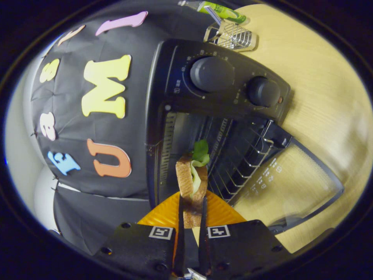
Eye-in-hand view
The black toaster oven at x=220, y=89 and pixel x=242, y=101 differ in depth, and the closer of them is the black toaster oven at x=220, y=89.
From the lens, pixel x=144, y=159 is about 68.7 cm away.
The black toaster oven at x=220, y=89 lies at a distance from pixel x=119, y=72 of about 60.0 cm.
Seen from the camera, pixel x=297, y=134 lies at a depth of 12.3 cm.
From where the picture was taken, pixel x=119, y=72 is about 45.8 cm away.
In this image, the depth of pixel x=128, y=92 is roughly 51.1 cm.
